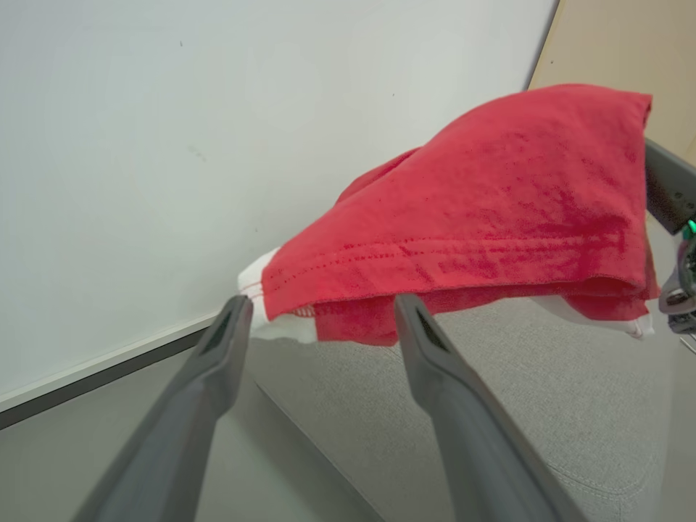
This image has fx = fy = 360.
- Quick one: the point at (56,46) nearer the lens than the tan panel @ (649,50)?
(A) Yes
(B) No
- A
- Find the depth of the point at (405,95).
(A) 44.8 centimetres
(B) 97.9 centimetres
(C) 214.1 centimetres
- B
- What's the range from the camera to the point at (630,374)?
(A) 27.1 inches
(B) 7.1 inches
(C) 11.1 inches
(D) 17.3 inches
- D
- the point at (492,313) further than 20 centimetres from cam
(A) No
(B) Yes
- B
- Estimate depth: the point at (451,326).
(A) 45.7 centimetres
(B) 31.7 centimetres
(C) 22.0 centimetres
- A
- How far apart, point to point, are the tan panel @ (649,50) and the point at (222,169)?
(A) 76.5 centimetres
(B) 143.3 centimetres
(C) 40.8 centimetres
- B
